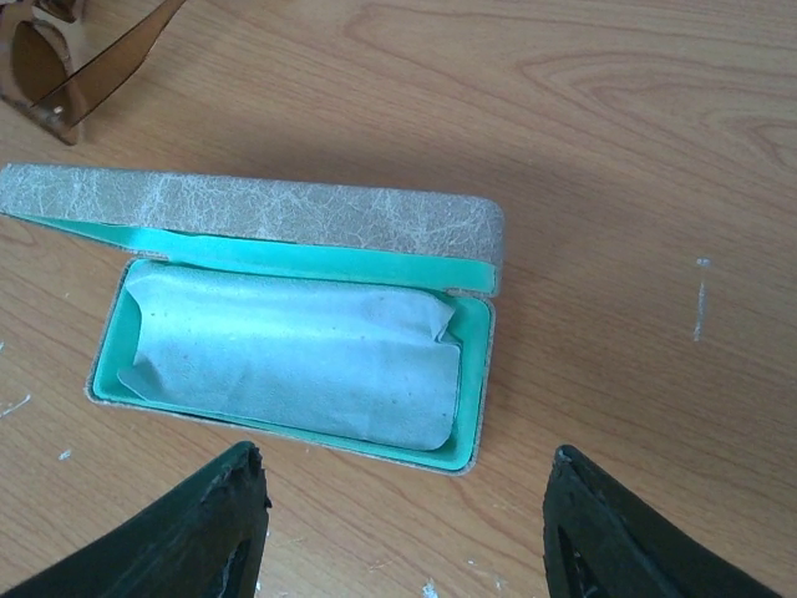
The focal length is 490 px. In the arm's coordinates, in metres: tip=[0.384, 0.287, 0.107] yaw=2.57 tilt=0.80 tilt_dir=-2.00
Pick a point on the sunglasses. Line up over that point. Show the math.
Sunglasses: pixel (56, 69)
Going straight down, the gripper lands at: (441, 457)
Gap right in the image ≈ -0.192 m
Gap up in the image ≈ 0.191 m
Image right, in the arm's axes = (cos(yaw), sin(yaw)) = (cos(2.57), sin(2.57)) = (-0.841, 0.541)
Image up, in the arm's axes = (-sin(yaw), cos(yaw)) = (-0.541, -0.841)
Move = gap right · image right + gap up · image up = -0.192 · (-0.841, 0.541) + 0.191 · (-0.541, -0.841) = (0.058, -0.265) m
New position = tip + move = (0.384, 0.287) + (0.058, -0.265) = (0.442, 0.022) m
Distance to move = √(0.058² + (-0.265)²) = 0.271 m
Lined up already (within 0.02 m)? 0.271 ≥ 0.02, so no
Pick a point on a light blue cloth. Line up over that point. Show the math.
Light blue cloth: pixel (287, 355)
Going straight down, the gripper lands at: (441, 457)
Gap right in the image ≈ -0.063 m
Gap up in the image ≈ 0.039 m
Image right, in the arm's axes = (cos(yaw), sin(yaw)) = (cos(2.57), sin(2.57)) = (-0.841, 0.541)
Image up, in the arm's axes = (-sin(yaw), cos(yaw)) = (-0.541, -0.841)
Move = gap right · image right + gap up · image up = -0.063 · (-0.841, 0.541) + 0.039 · (-0.541, -0.841) = (0.032, -0.067) m
New position = tip + move = (0.384, 0.287) + (0.032, -0.067) = (0.416, 0.220) m
Distance to move = √(0.032² + (-0.067)²) = 0.074 m
Lined up already (within 0.02 m)? 0.074 ≥ 0.02, so no
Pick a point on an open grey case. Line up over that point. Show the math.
Open grey case: pixel (299, 224)
Going straight down, the gripper lands at: (441, 457)
Gap right in the image ≈ -0.030 m
Gap up in the image ≈ 0.059 m
Image right, in the arm's axes = (cos(yaw), sin(yaw)) = (cos(2.57), sin(2.57)) = (-0.841, 0.541)
Image up, in the arm's axes = (-sin(yaw), cos(yaw)) = (-0.541, -0.841)
Move = gap right · image right + gap up · image up = -0.030 · (-0.841, 0.541) + 0.059 · (-0.541, -0.841) = (-0.007, -0.066) m
New position = tip + move = (0.384, 0.287) + (-0.007, -0.066) = (0.377, 0.221) m
Distance to move = √((-0.007)² + (-0.066)²) = 0.066 m
Lined up already (within 0.02 m)? 0.066 ≥ 0.02, so no
